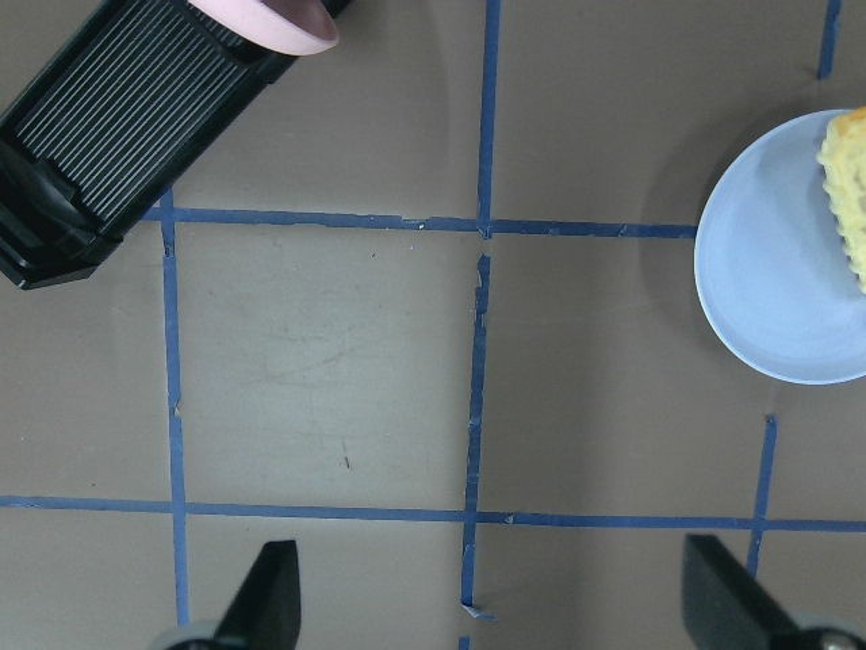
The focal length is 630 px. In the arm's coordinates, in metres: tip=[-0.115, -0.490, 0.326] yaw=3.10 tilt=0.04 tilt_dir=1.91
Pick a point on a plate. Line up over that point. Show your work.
Plate: at (778, 291)
Where the gripper would land: (449, 338)
Gap right in the picture ≈ 0.254 m
Gap up in the picture ≈ 0.032 m
Picture right, in the arm's axes = (cos(yaw), sin(yaw)) = (cos(3.10), sin(3.10)) = (-0.999, 0.042)
Picture up, in the arm's axes = (-sin(yaw), cos(yaw)) = (-0.042, -0.999)
Move = gap right × picture right + gap up × picture up = 0.254 × (-0.999, 0.042) + 0.032 × (-0.042, -0.999) = (-0.255, -0.021) m
New position = tip + move = (-0.115, -0.490) + (-0.255, -0.021) = (-0.370, -0.511) m
Distance to move = √((-0.255)² + (-0.021)²) = 0.256 m
Lined up before moving (within 0.02 m)? 0.256 ≥ 0.02, so no
